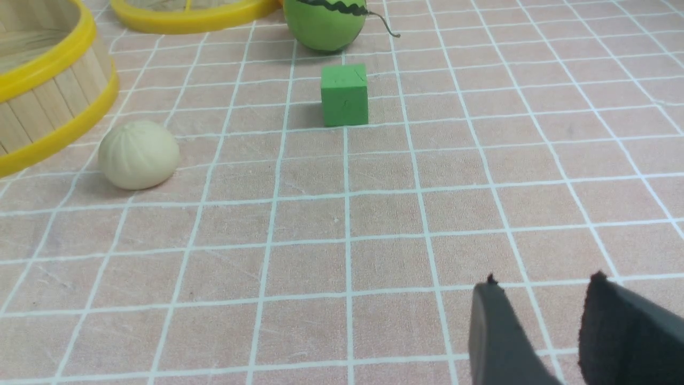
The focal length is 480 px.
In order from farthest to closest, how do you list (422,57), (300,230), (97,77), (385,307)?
(422,57), (97,77), (300,230), (385,307)

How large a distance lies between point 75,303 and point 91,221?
65 mm

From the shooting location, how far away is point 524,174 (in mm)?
320

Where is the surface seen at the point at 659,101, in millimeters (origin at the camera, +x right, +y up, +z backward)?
(233, 76, -369)

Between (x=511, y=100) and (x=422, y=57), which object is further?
(x=422, y=57)

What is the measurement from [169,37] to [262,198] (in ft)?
0.944

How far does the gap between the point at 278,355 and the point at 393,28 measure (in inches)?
14.39

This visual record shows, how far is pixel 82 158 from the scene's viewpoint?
0.364 meters

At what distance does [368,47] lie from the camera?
465 mm

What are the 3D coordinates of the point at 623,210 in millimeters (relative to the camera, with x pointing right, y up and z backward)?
(162, -5, -291)

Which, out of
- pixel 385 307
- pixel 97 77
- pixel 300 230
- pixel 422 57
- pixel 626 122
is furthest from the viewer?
pixel 422 57

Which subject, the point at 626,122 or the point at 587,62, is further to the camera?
the point at 587,62

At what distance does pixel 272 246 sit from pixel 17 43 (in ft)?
1.178

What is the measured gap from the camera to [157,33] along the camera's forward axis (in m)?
0.518

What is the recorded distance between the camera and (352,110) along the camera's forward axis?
1.199 feet

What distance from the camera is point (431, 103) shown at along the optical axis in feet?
1.272

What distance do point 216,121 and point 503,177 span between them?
225mm

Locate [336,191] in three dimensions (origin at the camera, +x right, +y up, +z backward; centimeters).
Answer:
(-1.0, 0.6, -32.0)

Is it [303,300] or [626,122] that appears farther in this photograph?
[626,122]

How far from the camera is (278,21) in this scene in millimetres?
521

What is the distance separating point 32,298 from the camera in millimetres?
272

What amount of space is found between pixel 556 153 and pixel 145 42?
1.355ft

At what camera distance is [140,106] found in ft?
1.358
